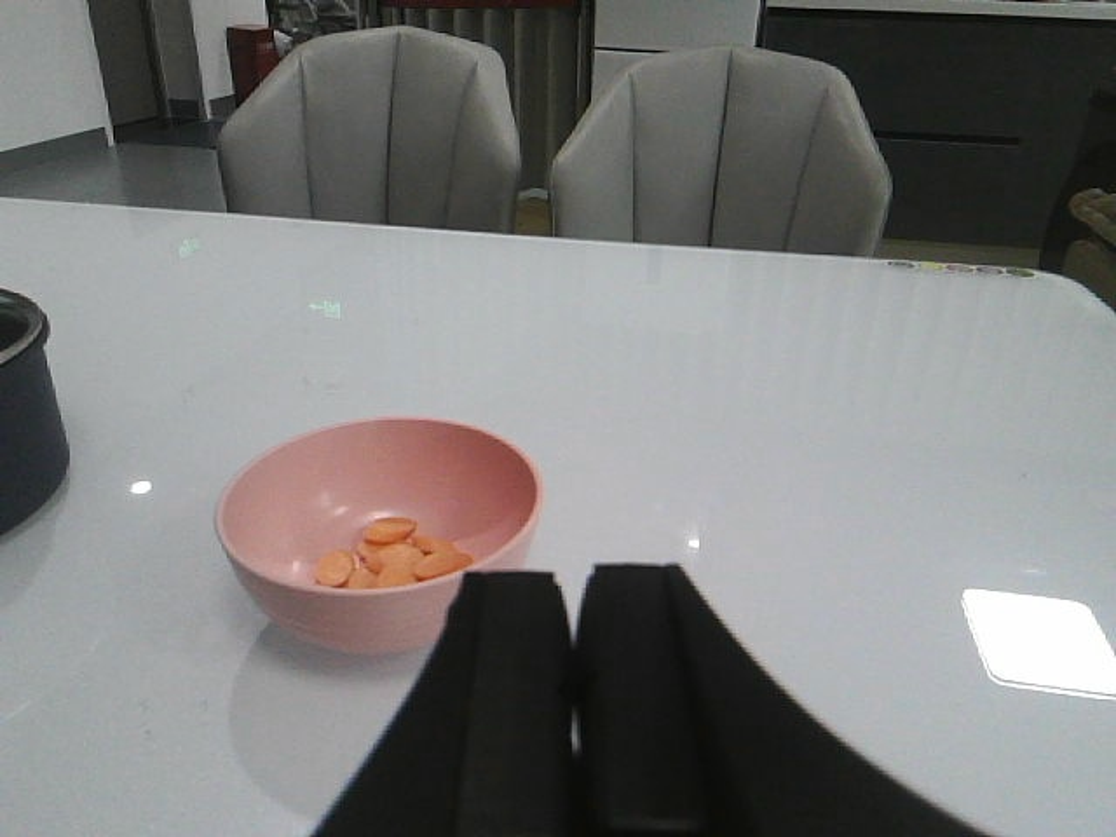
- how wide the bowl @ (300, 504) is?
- Around 123 mm, I'd say.
